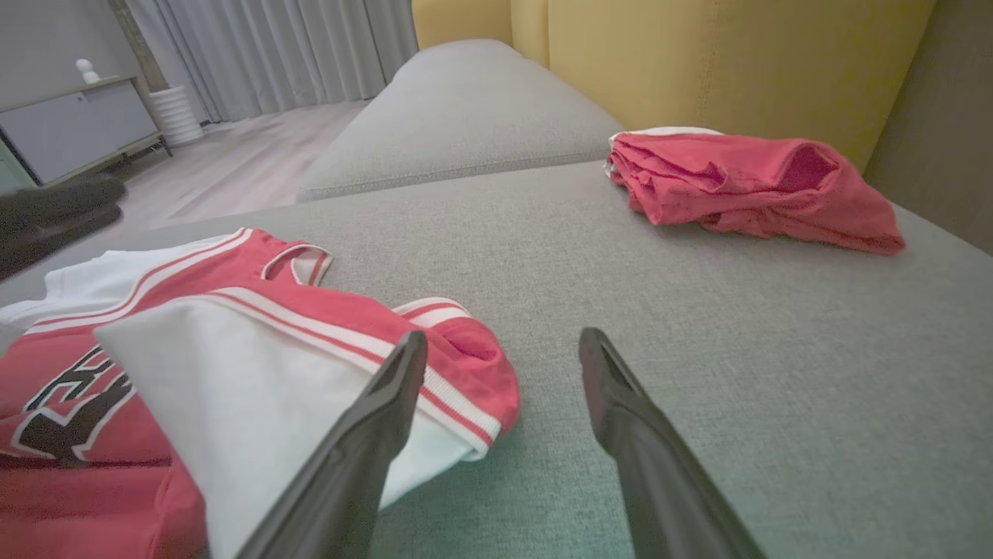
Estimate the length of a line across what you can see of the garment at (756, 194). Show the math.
True span ≈ 6.3 cm
Endpoints: (752, 234), (764, 139)
Span in the image = √((764 - 752)² + (234 - 139)²) = 96 px
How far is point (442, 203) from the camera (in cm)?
33.8
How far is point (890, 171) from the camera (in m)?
0.524
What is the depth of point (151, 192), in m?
1.844
